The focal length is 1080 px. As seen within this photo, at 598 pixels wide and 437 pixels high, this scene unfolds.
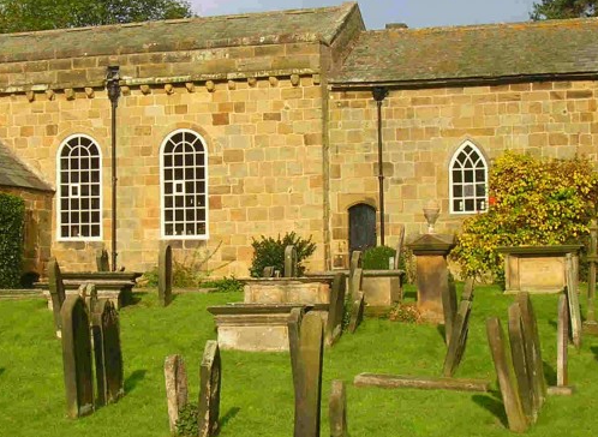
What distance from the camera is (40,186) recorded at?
27848 mm

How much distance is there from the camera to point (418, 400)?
527 inches

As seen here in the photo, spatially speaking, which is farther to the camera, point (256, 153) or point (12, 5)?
point (12, 5)

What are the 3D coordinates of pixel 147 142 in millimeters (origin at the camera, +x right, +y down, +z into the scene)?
(-3998, -2009, 28258)

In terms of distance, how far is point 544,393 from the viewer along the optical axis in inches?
513

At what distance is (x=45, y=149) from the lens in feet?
94.5

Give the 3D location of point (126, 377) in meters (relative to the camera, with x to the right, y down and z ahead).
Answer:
(-2.54, 2.34, 15.82)

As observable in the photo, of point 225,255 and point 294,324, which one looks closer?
point 294,324

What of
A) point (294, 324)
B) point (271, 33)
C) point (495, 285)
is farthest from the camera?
point (271, 33)

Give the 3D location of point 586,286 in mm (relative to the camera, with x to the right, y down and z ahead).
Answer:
(6025, 1422, 22999)

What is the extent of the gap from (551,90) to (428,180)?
12.0ft

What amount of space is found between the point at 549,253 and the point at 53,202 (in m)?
13.7

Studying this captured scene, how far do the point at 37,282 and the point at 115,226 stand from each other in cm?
274

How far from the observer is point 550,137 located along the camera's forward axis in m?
26.3

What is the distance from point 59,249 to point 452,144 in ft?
34.8

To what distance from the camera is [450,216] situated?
87.8ft

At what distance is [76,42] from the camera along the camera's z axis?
31500 mm

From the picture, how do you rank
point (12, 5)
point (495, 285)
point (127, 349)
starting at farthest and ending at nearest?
point (12, 5) > point (495, 285) > point (127, 349)

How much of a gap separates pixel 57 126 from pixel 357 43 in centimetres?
863

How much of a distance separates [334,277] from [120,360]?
439 centimetres

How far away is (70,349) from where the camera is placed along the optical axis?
530 inches

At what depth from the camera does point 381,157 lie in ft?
88.8

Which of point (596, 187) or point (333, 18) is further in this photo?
point (333, 18)
